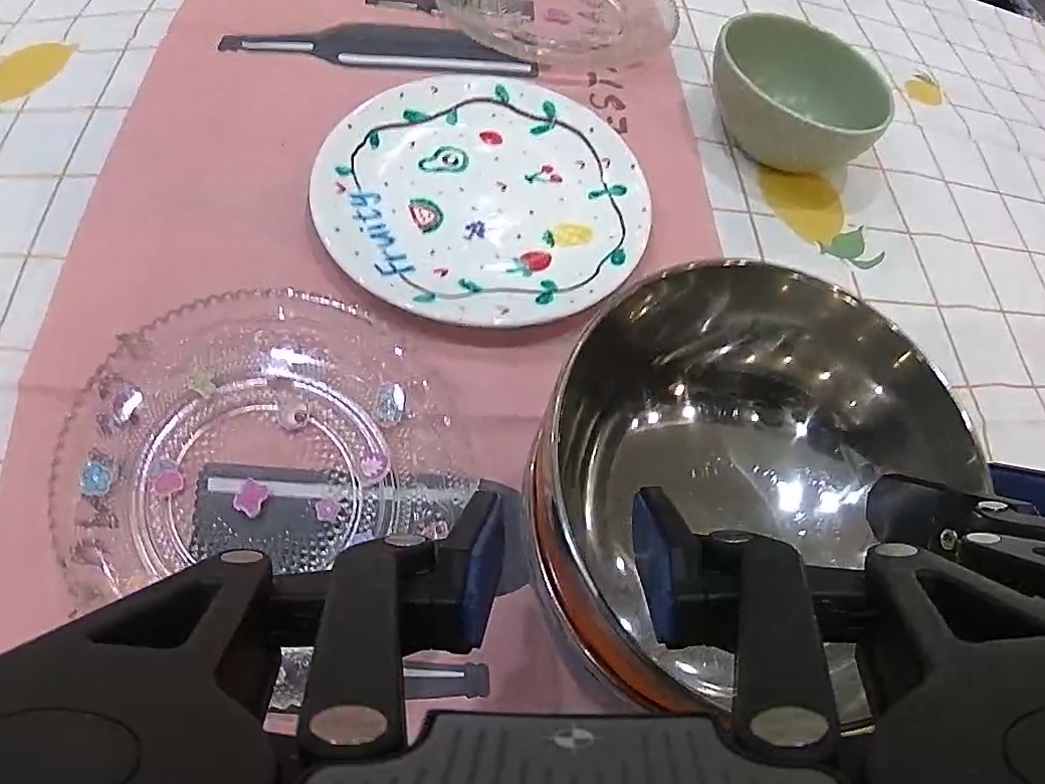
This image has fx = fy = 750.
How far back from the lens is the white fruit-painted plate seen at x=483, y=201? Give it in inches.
12.9

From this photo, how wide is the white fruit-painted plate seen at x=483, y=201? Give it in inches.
6.0

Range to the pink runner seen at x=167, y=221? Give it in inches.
11.6

